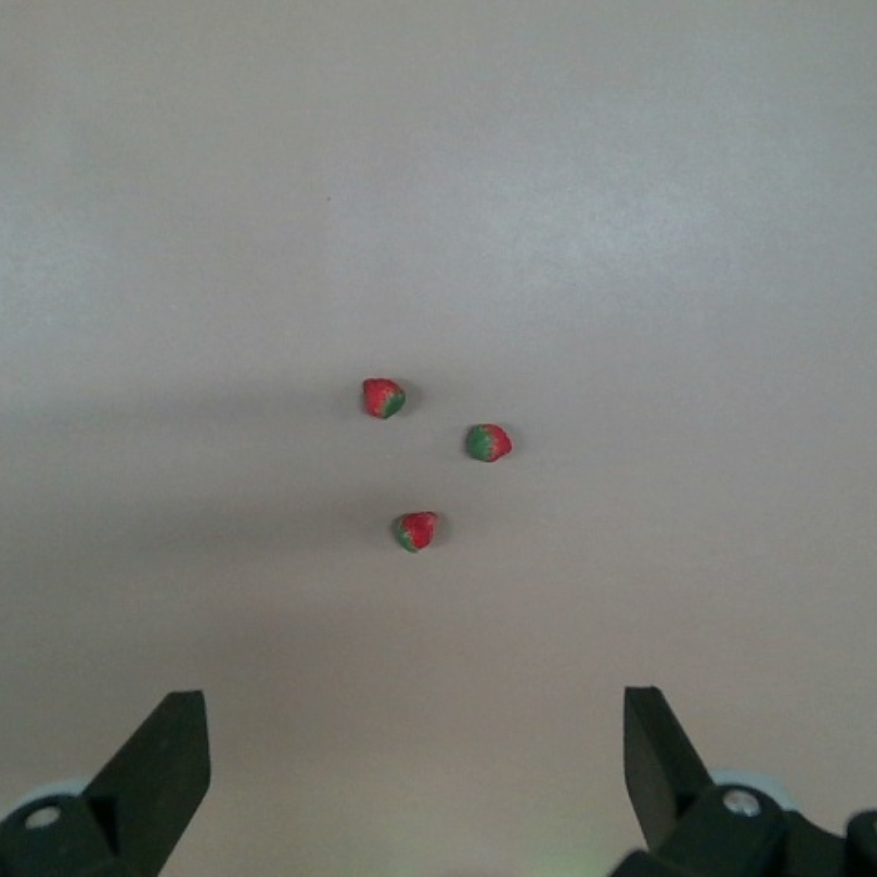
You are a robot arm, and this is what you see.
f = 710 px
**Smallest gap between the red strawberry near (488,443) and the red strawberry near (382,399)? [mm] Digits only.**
60

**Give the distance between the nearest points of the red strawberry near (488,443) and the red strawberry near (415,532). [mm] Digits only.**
62

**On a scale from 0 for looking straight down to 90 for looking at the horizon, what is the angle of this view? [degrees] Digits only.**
12

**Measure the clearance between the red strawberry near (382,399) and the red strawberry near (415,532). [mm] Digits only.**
86

